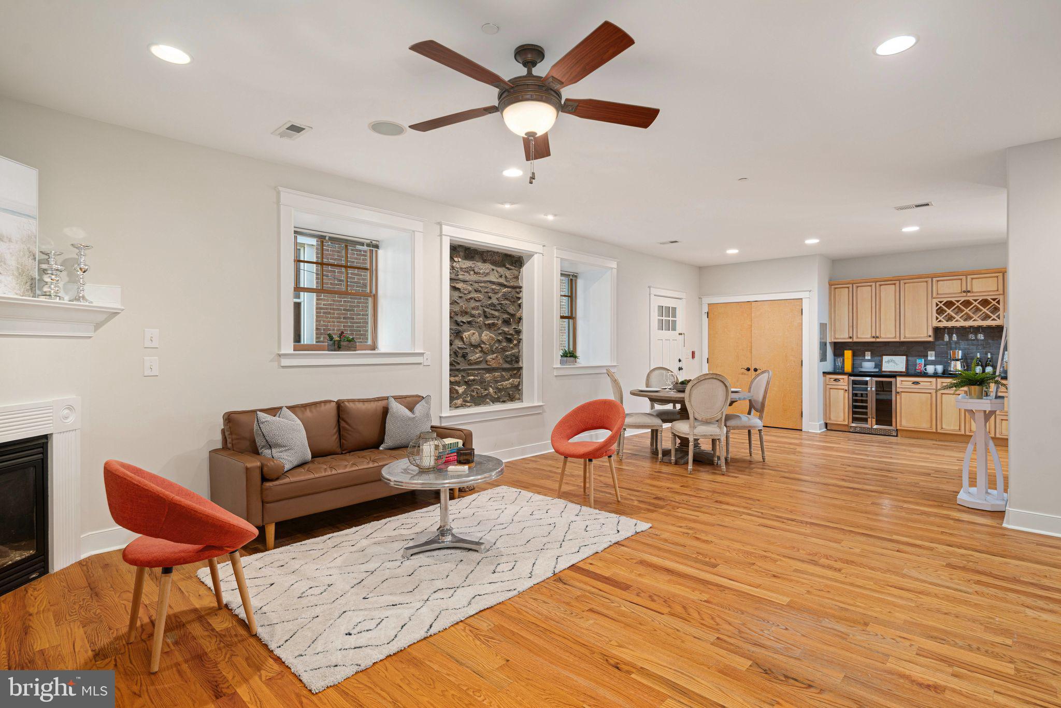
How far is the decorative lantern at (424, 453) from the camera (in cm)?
311.9
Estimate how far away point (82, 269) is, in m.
3.092
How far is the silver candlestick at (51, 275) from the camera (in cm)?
297.7
